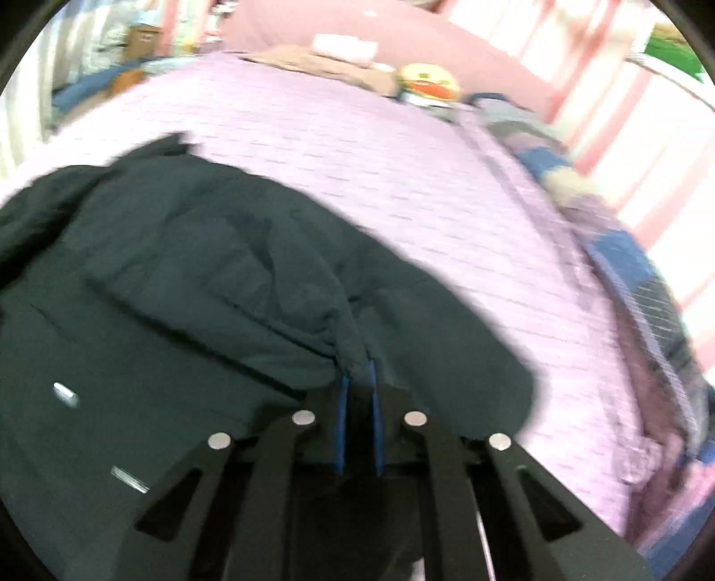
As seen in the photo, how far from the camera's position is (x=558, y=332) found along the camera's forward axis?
1.265ft

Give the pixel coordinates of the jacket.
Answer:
[201, 277]

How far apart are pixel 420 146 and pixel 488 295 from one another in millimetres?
485

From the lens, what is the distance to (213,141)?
1.211ft

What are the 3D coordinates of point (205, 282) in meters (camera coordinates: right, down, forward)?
(-0.104, -0.008, 0.168)

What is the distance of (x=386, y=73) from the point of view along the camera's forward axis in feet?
3.520

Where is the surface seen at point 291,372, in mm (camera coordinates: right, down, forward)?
(-39, 45, 152)

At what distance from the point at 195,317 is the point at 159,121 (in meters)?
0.522

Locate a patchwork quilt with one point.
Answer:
[626,250]

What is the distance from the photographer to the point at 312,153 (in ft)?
1.416

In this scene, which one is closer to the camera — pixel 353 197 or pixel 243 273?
pixel 243 273

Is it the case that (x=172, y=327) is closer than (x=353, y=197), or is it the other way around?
(x=172, y=327)

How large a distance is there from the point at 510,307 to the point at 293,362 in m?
0.343

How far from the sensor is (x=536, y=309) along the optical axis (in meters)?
0.394

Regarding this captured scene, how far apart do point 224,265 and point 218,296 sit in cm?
2.3

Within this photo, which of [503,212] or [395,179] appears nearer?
[395,179]

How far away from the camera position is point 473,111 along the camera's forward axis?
40.99 inches

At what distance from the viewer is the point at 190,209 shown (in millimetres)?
189

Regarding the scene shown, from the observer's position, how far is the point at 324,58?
0.958 m

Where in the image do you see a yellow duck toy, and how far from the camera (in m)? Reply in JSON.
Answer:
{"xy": [429, 82], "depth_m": 1.037}
